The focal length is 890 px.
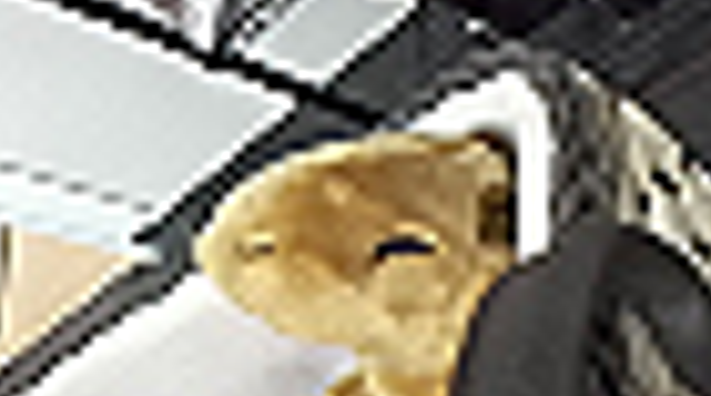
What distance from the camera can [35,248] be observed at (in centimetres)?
317.9

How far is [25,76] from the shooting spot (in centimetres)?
166.3

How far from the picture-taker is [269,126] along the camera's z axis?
74.87 inches

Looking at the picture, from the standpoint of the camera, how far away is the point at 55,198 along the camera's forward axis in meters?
2.007

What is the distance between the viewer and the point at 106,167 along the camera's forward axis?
6.403 feet

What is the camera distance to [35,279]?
3.118m

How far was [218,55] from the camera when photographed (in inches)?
39.67

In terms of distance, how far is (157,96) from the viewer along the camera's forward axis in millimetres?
1761

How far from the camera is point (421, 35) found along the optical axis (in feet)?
5.110
